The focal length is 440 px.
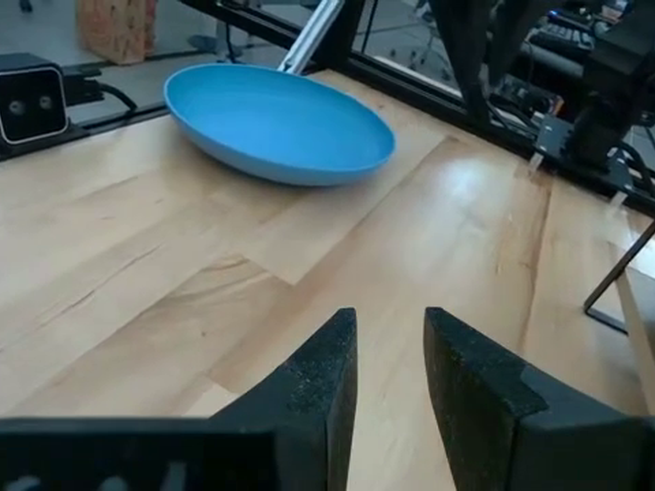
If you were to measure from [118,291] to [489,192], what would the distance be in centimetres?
34.2

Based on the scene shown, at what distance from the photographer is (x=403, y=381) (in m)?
0.227

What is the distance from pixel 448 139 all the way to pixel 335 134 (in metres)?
0.160

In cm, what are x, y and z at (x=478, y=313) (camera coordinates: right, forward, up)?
(9.8, 28.4, -4.4)

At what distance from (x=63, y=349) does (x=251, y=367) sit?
80 millimetres

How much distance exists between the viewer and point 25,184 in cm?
26.9

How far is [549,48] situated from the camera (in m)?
0.844

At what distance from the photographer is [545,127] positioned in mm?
564

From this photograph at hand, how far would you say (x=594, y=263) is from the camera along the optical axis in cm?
37.5

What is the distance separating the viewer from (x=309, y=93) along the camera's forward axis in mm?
450

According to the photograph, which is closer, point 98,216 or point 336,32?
point 98,216

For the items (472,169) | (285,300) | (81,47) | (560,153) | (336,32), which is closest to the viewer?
(285,300)

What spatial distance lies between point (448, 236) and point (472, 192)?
0.096 m

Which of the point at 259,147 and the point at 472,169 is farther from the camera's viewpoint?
the point at 472,169

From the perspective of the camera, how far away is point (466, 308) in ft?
0.930

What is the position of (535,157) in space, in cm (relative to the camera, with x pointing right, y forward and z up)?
(24.6, 51.1, 10.4)

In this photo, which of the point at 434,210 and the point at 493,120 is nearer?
the point at 434,210

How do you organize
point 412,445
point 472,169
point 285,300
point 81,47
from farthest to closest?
point 81,47 → point 472,169 → point 285,300 → point 412,445

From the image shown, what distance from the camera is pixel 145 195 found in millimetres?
290

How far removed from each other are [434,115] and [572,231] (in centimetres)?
23.3

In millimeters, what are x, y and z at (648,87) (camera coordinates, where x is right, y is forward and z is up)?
(347, 457, 170)

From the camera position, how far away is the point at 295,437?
0.045m

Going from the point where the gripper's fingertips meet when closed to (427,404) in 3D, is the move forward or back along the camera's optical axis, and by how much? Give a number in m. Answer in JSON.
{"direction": "forward", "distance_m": 0.111}

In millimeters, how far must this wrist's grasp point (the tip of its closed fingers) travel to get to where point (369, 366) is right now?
128

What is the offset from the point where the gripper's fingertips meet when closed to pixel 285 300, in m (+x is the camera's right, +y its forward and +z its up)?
(-0.040, 0.142, -0.012)

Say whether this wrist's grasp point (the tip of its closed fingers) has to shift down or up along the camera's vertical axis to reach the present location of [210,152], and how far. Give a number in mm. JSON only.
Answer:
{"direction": "up", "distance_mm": 85}

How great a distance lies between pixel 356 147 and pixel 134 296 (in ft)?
0.807
